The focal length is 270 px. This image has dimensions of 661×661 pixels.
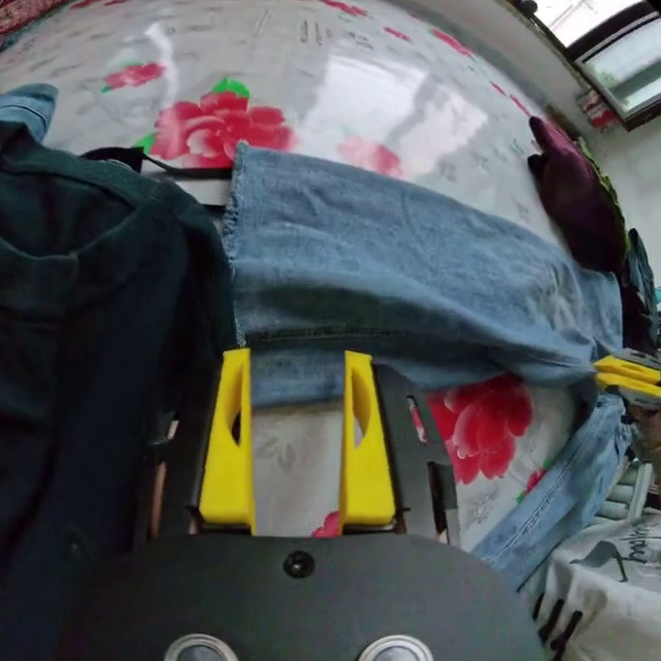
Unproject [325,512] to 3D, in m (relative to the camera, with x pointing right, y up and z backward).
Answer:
(-0.001, -0.126, -0.165)

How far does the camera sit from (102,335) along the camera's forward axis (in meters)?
0.107

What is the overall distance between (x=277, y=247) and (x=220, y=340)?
0.084 meters

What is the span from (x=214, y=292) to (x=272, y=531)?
16.2cm

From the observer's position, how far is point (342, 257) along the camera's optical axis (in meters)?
0.212

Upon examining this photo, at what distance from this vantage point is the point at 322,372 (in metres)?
0.186

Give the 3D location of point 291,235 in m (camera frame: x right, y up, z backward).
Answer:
(-0.029, 0.074, -0.205)

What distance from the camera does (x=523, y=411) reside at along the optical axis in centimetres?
26.9

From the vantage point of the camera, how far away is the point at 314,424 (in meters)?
0.179

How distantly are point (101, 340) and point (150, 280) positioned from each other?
4.1 centimetres

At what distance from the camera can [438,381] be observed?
0.225 metres

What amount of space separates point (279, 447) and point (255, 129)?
283 millimetres

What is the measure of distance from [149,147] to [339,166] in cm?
17.9

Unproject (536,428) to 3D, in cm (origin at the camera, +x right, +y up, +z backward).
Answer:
(26.2, -11.5, -27.6)

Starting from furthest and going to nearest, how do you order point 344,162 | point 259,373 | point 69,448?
point 344,162
point 259,373
point 69,448

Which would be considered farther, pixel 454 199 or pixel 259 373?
pixel 454 199

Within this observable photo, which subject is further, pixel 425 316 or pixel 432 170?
pixel 432 170

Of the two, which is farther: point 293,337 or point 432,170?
point 432,170

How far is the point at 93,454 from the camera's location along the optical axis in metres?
0.098

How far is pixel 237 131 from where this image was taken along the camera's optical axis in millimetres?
214

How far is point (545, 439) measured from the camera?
282mm

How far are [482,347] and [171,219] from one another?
27.9 centimetres

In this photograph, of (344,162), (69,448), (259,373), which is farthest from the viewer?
(344,162)
